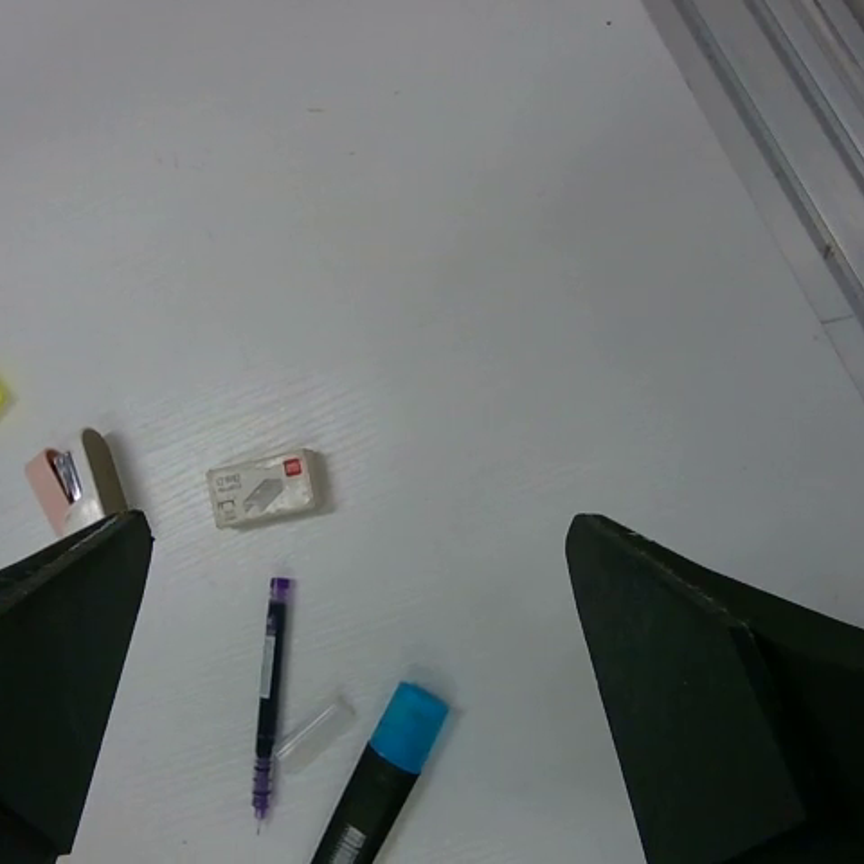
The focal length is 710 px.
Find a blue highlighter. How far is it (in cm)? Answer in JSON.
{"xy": [387, 774], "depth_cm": 31.7}
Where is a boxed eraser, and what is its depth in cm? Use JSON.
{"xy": [267, 488], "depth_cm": 35.3}
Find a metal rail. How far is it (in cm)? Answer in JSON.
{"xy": [810, 198], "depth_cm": 34.5}
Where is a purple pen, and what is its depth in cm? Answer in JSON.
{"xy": [267, 693], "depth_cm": 34.6}
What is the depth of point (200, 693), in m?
0.36
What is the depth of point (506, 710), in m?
0.32
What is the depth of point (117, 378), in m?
0.40
